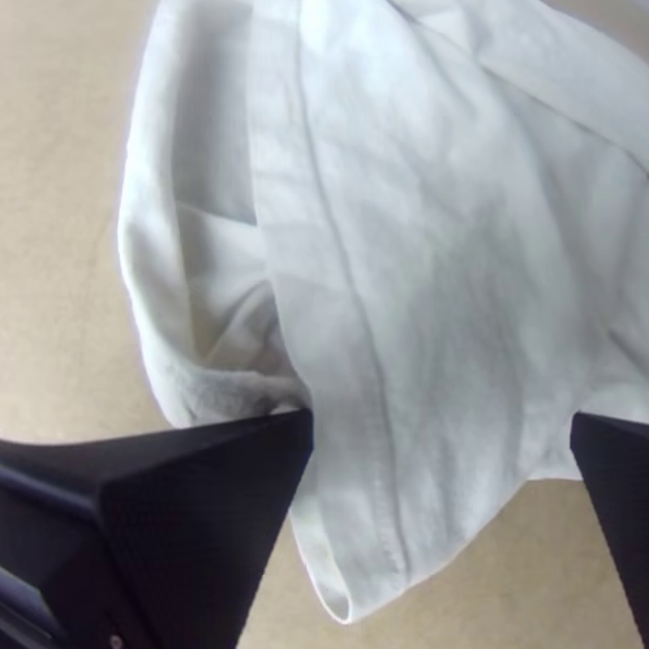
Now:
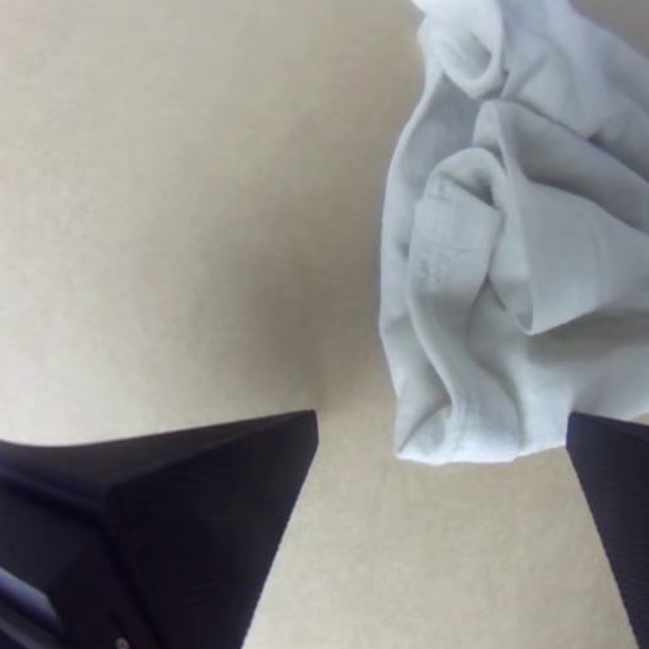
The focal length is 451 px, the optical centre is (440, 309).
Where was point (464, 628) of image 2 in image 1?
hidden
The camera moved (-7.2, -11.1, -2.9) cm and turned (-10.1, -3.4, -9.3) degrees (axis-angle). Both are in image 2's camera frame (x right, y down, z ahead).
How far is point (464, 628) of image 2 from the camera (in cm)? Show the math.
Same point in image 1: hidden, so can't triangulate
Depth: about 14.5 cm
